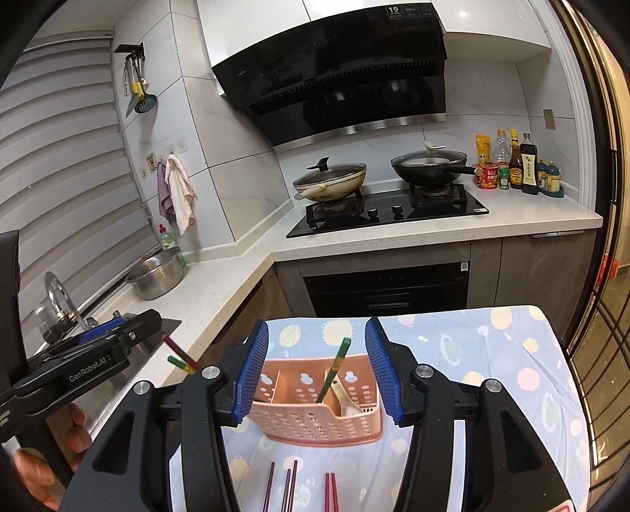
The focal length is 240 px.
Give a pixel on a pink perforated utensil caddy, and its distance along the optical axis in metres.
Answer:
(315, 422), 0.243 metres

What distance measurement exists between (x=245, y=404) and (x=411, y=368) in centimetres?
6.1

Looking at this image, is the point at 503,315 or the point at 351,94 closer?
the point at 503,315

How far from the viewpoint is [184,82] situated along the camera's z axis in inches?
23.73

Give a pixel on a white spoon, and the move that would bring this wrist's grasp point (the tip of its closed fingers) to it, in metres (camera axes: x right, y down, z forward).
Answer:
(347, 400), offset (0.038, 0.139, 0.151)

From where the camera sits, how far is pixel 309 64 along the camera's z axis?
2.274ft

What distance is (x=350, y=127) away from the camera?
102.7 centimetres

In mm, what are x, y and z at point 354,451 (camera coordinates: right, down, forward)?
(54, 265, 269)

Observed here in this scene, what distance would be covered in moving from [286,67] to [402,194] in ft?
2.463

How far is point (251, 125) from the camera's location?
1.020m

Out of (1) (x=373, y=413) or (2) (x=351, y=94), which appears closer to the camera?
(1) (x=373, y=413)

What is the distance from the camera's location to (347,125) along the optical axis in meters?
1.020

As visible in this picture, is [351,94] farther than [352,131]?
No

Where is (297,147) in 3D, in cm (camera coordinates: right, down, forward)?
(-10.3, -62.8, 120.1)

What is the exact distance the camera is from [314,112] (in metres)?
0.971

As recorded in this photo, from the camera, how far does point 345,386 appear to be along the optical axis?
0.292m

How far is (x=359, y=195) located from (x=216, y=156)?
2.083 feet

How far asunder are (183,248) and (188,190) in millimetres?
303

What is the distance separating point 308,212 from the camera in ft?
3.310

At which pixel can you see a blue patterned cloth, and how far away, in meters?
[453, 347], 0.376 meters
